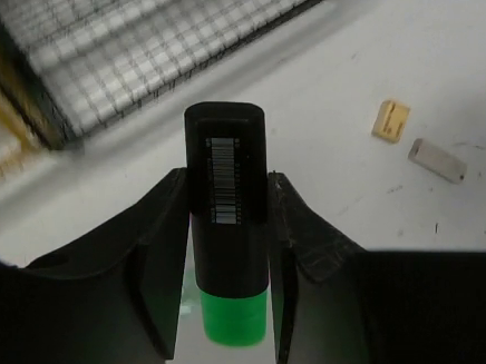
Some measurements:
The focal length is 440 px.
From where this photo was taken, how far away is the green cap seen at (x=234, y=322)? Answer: approximately 15 cm
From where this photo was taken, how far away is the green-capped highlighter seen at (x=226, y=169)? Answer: approximately 13 cm
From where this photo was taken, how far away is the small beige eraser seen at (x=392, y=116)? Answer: approximately 38 cm
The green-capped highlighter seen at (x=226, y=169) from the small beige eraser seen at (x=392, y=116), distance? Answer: approximately 28 cm
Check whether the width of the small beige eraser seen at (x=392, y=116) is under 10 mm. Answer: no
